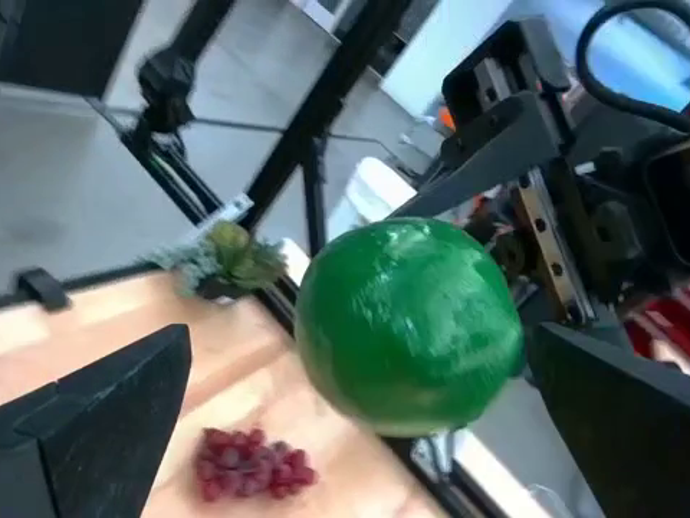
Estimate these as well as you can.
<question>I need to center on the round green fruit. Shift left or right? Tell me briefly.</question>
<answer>To grasp the round green fruit, the jaws have to slide right.</answer>
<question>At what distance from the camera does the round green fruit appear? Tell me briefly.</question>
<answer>From the viewpoint of this photo, the round green fruit is 11.8 cm away.</answer>
